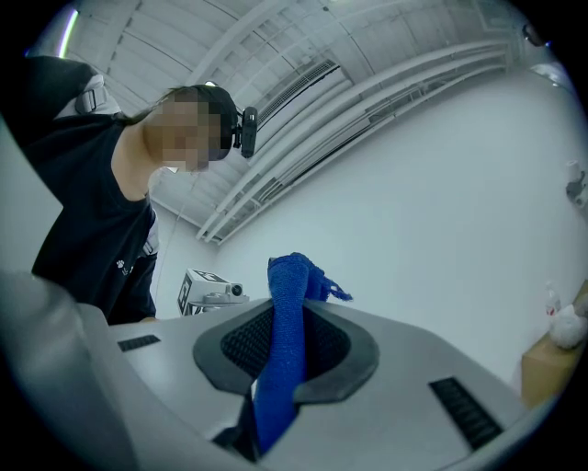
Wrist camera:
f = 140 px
The depth of the spot at pixel (288,218) is 1.5 m.
In the depth comparison of the spot at pixel (286,180) and the spot at pixel (197,202), the closer one is the spot at pixel (286,180).
Comparing how far the spot at pixel (321,176) and the spot at pixel (163,230) are from the camera, the farther is the spot at pixel (163,230).
Of the two, the spot at pixel (400,244) and the spot at pixel (243,235), the one nearest the camera is the spot at pixel (400,244).
The straight-line distance between the spot at pixel (243,235) and the spot at pixel (321,176) is 1.4 m.
The segment joining the spot at pixel (286,180) and the spot at pixel (400,244) has a length of 1.4 m.
